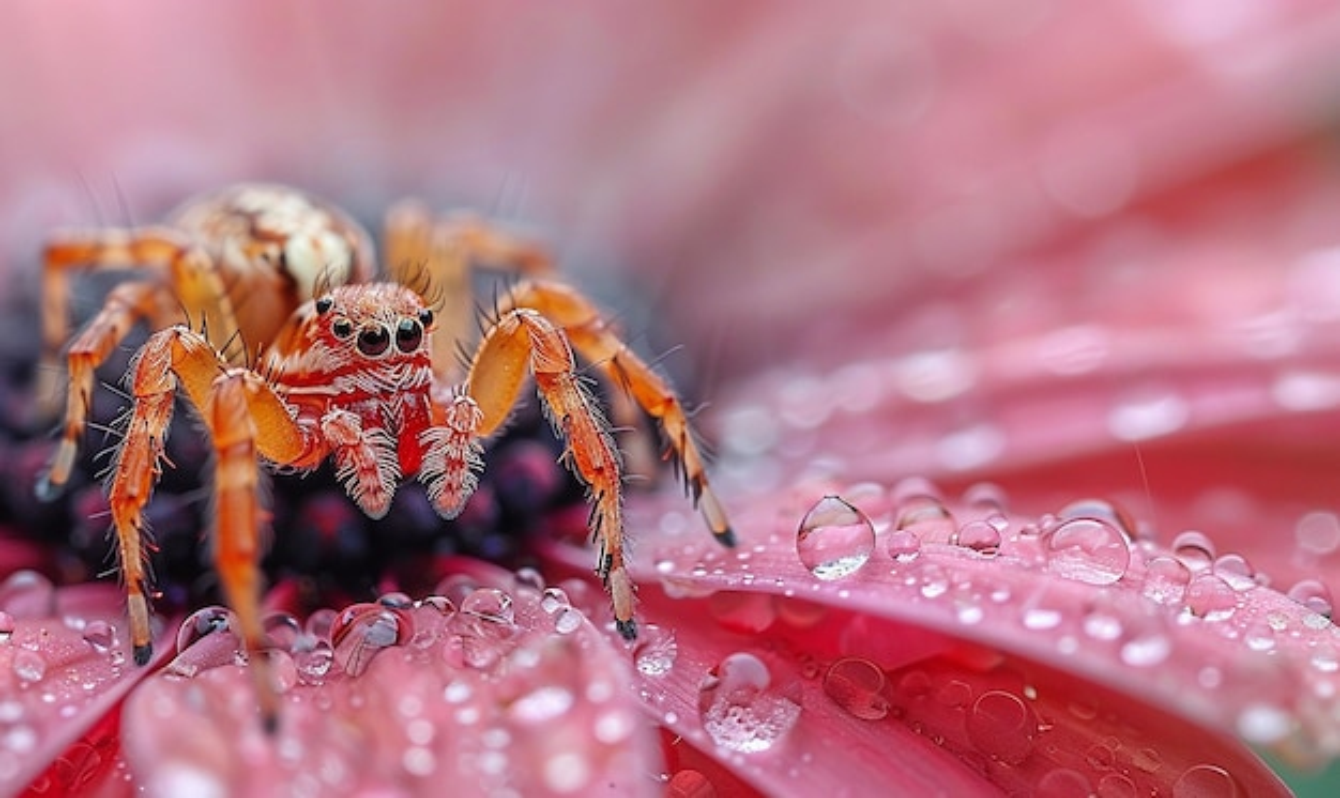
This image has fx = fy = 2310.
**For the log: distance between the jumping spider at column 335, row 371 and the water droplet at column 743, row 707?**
12 mm

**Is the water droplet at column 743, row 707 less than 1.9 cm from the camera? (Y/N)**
N

